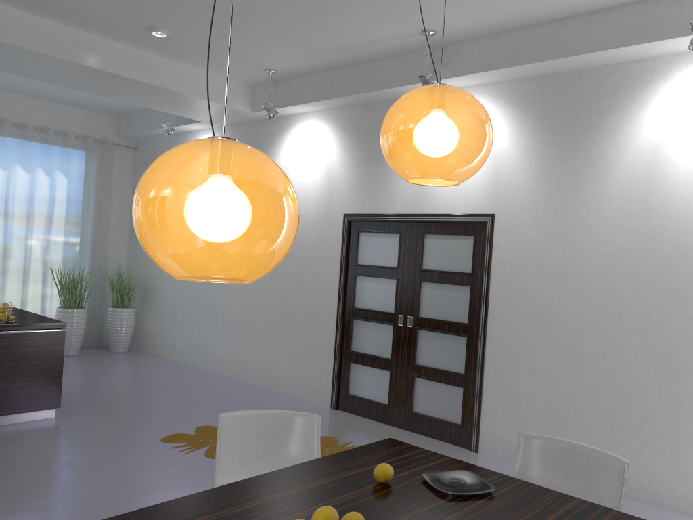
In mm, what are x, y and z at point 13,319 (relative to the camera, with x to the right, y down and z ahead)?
(-2952, 524, 5315)

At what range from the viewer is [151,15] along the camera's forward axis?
5008 millimetres

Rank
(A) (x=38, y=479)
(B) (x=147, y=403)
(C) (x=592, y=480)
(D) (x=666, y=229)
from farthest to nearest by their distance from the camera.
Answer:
1. (B) (x=147, y=403)
2. (D) (x=666, y=229)
3. (A) (x=38, y=479)
4. (C) (x=592, y=480)

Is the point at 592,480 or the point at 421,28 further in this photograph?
the point at 421,28

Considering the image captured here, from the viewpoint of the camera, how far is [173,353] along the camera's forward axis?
8.40 meters

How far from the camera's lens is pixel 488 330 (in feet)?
16.9

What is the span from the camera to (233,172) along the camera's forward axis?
1175 millimetres

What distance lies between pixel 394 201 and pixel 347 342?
60.8 inches

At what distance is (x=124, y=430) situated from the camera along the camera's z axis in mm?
5122

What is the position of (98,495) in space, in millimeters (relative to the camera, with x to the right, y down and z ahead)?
(-1557, 1480, 3767)

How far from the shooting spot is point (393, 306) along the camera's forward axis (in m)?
5.89

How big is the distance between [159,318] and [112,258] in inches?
53.9

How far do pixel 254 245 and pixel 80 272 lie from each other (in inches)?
314

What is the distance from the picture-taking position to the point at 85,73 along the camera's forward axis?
5.79 meters

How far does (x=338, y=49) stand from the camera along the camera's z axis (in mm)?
5498

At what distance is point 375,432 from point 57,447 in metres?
2.68

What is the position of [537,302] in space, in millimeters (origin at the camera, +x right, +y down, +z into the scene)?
(1543, 343, 4862)

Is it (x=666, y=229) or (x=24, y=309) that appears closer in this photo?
(x=666, y=229)

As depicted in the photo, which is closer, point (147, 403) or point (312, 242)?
point (147, 403)

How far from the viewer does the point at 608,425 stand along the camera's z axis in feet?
14.6

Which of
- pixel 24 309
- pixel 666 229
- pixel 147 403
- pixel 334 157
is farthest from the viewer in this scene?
pixel 24 309

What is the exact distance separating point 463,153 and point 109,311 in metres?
7.89

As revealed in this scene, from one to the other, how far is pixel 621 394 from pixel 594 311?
631 millimetres
